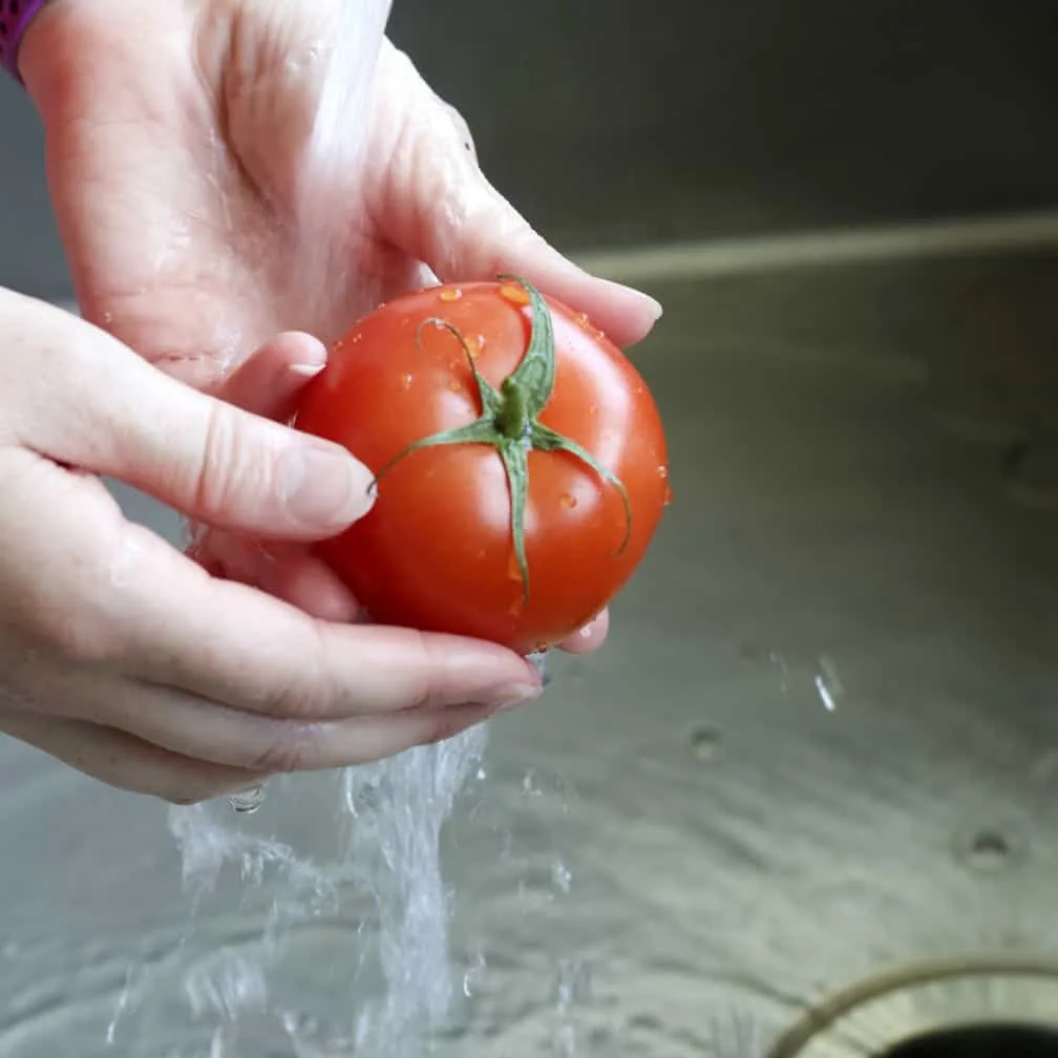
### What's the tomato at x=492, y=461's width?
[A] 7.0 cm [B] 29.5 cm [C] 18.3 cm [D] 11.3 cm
A

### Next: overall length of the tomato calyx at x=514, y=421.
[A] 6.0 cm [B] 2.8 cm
A

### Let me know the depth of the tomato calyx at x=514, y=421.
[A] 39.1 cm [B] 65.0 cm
A

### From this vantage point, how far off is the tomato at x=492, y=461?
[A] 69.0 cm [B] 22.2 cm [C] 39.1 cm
C

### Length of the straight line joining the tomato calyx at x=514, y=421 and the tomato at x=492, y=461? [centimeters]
0.8 cm

